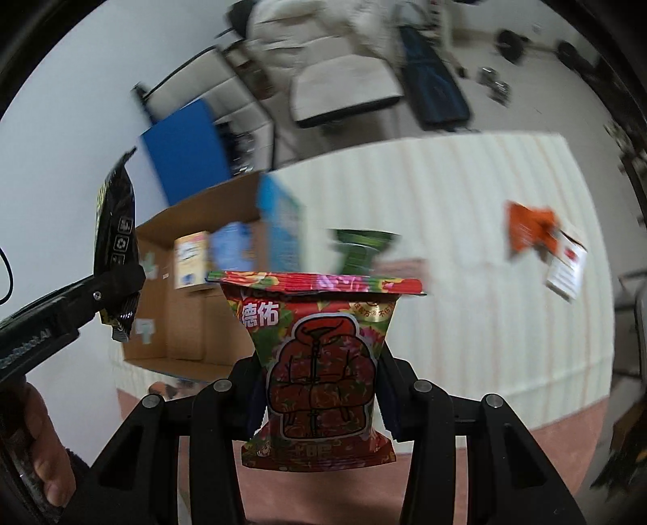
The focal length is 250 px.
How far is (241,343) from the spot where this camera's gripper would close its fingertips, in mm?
286

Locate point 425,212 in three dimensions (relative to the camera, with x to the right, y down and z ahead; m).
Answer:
(0.144, -0.084, 0.318)

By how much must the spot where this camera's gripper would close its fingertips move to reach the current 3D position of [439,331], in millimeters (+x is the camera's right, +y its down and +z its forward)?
(150, 39, 160)

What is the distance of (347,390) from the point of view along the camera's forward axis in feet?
0.289

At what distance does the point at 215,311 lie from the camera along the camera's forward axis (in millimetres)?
399

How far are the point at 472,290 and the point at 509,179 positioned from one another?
189mm

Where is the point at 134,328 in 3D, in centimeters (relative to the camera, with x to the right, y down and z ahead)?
(-35.5, 10.6, 36.2)

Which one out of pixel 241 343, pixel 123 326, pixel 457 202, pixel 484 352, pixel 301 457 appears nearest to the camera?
pixel 301 457

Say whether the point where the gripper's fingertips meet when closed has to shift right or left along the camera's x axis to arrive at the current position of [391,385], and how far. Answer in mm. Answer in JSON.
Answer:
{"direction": "right", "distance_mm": 23}

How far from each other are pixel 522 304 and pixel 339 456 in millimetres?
315

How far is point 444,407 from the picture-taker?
0.061 m

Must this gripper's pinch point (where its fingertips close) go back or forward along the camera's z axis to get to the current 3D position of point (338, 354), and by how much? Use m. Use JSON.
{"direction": "back", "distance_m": 0.041}

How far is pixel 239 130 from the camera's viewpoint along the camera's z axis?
85.6 cm

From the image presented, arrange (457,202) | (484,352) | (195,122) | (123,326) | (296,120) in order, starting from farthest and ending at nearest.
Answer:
(296,120) > (195,122) > (457,202) > (484,352) > (123,326)

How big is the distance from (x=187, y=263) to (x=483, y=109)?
5.153ft

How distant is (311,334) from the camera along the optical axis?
88 millimetres

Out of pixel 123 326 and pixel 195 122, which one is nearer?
pixel 123 326

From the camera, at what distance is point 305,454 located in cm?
8.4

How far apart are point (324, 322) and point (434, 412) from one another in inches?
1.93

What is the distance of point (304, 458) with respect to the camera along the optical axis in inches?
3.29

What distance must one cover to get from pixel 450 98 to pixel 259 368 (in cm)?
141.3

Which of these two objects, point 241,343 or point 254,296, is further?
point 241,343

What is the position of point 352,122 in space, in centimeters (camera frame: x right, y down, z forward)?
(16.6, -82.9, 118.7)

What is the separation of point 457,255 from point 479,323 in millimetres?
96

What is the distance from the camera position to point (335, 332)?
0.088 metres

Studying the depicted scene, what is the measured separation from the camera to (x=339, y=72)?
0.789 m

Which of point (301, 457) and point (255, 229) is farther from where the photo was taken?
point (255, 229)
